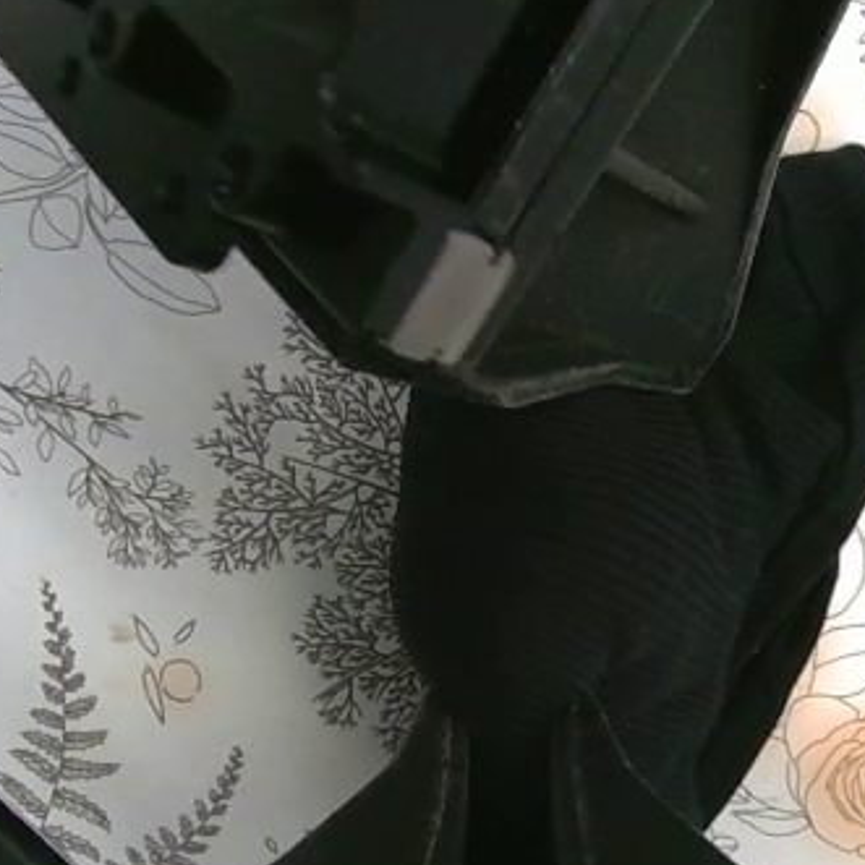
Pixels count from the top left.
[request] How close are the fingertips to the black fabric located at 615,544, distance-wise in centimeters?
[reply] roughly 3.2cm
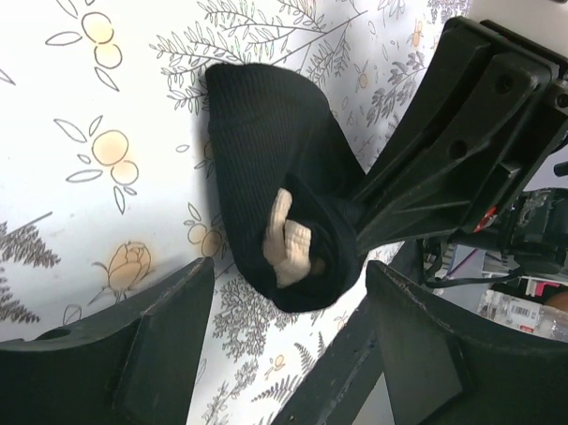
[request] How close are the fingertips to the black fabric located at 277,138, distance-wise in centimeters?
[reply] roughly 5.8cm
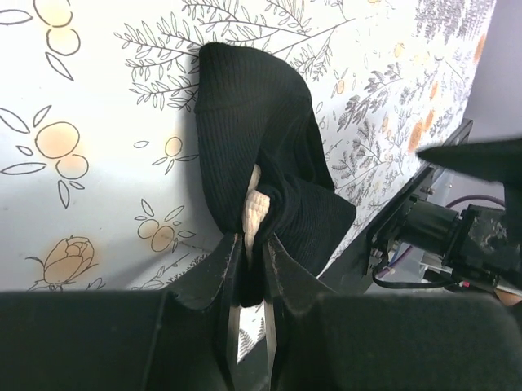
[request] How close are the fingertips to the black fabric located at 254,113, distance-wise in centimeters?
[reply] roughly 5.6cm
